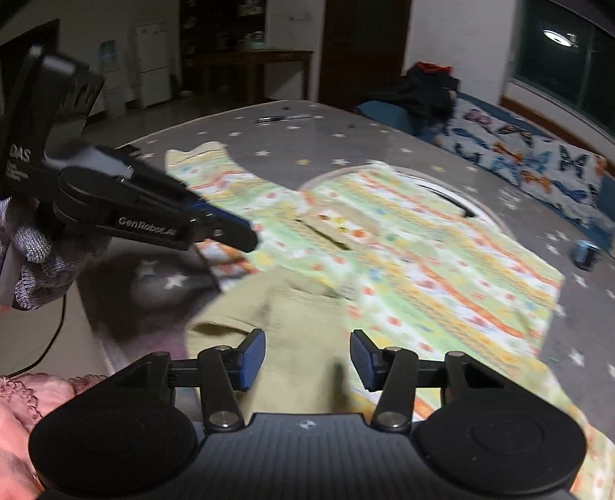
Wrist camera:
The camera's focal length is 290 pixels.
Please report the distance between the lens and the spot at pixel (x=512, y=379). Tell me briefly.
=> The depth is 17.1 cm.
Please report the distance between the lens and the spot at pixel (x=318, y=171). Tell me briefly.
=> The depth is 41.3 cm.
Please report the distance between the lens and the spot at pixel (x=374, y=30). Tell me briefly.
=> The depth is 176.9 cm.
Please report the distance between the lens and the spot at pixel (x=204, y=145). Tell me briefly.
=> The depth is 43.6 cm.
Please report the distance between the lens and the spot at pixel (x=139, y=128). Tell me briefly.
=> The depth is 271.3 cm.
